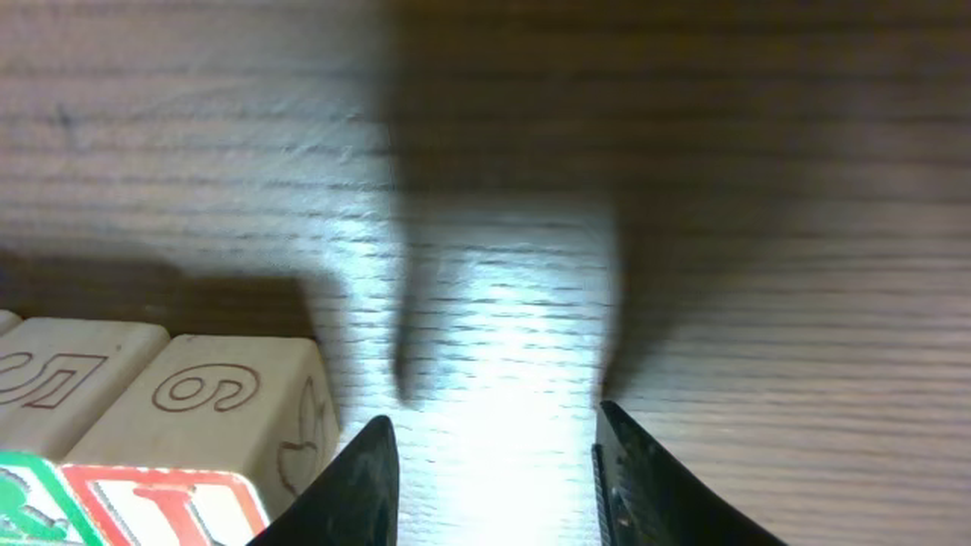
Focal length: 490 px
From the hand's current position, the block at x=72, y=361 is to the left.
Relative to where the jaws point in the wrist view, the block at x=72, y=361 is 20 mm up.
